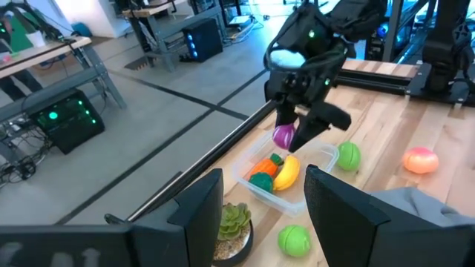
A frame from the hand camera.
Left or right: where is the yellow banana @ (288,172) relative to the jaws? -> The side of the gripper that the yellow banana @ (288,172) is on is the right.
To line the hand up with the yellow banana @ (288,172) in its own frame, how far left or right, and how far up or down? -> The sideways and vertical offset from the gripper's axis to the yellow banana @ (288,172) is 89 mm to the right and 186 mm down.
